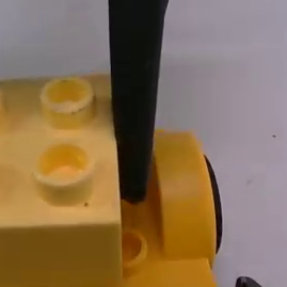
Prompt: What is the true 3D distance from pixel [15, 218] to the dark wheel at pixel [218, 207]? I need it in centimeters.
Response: 5.1 cm.

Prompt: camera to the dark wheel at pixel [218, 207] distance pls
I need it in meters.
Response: 0.098 m.

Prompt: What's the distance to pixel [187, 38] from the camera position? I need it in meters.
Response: 0.188 m.

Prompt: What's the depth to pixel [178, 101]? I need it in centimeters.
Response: 15.9 cm.

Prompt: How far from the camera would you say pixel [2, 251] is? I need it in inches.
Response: 2.6 in.

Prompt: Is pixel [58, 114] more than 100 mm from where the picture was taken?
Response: No.

